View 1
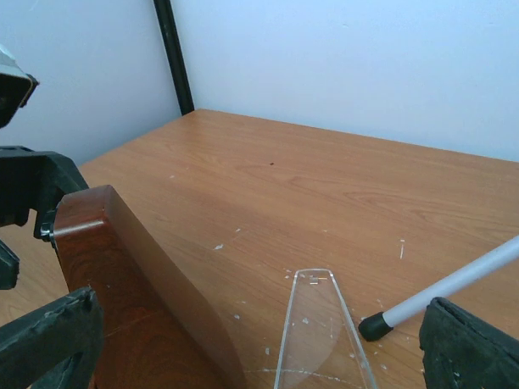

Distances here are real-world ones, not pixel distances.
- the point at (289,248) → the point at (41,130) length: 22.8 inches
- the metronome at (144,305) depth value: 6.7 inches
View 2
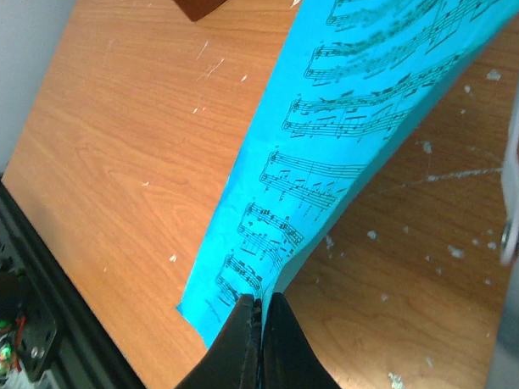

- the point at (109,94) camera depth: 15.1 inches
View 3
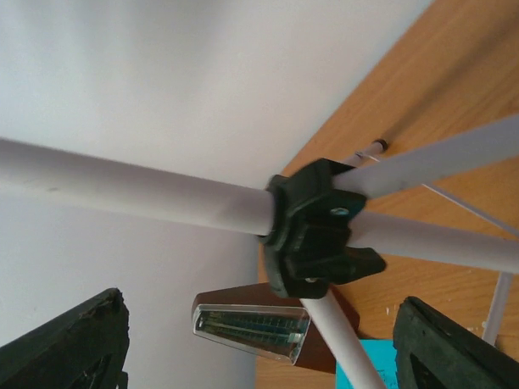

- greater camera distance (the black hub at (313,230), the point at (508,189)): the point at (508,189)
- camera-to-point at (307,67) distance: 20.0 inches
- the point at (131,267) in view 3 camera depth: 30.4 inches
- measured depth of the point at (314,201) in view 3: 4.7 inches
